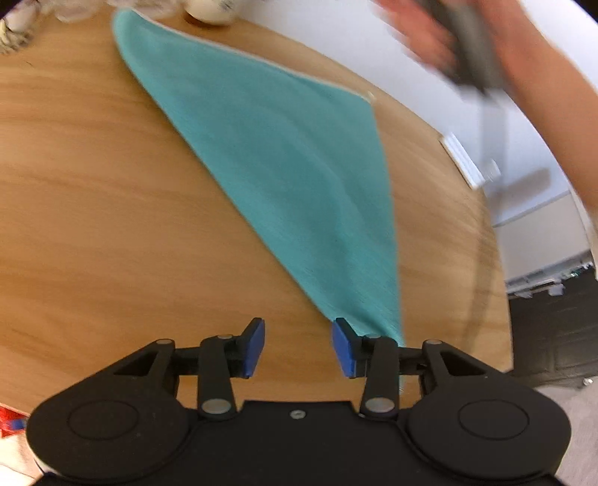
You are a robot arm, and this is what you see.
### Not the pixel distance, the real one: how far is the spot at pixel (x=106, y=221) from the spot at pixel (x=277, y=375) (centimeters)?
17.8

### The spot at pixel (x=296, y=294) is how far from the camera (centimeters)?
24.1

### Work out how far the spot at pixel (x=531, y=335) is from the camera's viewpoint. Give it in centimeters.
133.3

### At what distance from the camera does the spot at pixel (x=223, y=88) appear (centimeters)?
26.1

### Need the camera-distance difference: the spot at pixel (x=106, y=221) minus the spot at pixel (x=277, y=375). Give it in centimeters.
-3.7

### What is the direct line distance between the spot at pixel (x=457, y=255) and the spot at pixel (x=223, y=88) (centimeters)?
42.2

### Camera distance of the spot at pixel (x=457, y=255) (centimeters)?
42.1

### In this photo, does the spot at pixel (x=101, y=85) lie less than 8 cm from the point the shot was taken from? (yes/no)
No

